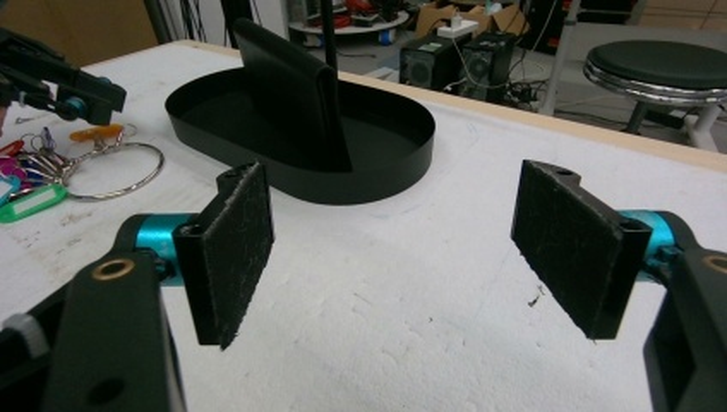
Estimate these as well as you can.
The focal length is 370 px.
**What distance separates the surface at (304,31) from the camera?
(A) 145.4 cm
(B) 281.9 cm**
(B) 281.9 cm

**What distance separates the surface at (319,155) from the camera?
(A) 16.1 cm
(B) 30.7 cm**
(B) 30.7 cm

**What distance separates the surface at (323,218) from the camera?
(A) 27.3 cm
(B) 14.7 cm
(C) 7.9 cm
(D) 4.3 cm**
(A) 27.3 cm

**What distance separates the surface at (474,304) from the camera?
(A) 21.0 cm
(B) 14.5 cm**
(A) 21.0 cm

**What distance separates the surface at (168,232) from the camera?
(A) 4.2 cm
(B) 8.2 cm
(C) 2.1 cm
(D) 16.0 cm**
(B) 8.2 cm

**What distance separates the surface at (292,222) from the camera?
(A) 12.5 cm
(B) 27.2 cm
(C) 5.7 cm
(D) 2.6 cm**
(B) 27.2 cm

